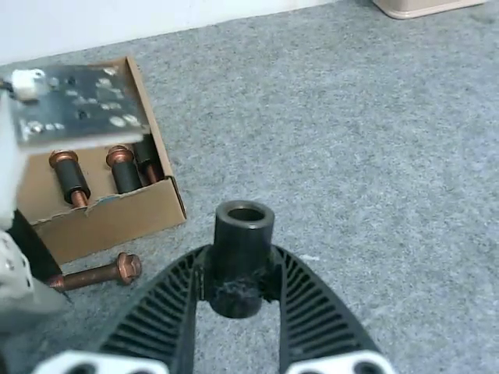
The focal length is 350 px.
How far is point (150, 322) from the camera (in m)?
0.084
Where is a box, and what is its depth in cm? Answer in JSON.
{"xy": [115, 218], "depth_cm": 23.2}
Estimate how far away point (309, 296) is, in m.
0.096
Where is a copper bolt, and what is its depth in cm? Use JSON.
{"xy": [118, 153], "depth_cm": 27.5}
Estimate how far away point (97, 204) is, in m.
0.219
